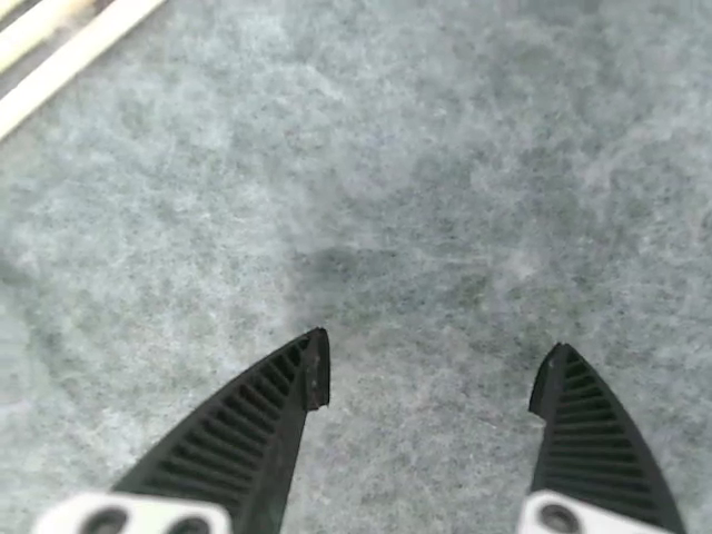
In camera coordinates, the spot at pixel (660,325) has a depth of 0.124 m.
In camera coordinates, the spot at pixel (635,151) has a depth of 0.117 m.
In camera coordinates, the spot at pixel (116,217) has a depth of 0.123 m.
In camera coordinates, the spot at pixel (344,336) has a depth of 0.126 m.
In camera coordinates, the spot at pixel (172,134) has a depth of 0.119 m.
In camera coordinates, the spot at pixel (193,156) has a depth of 0.120 m.
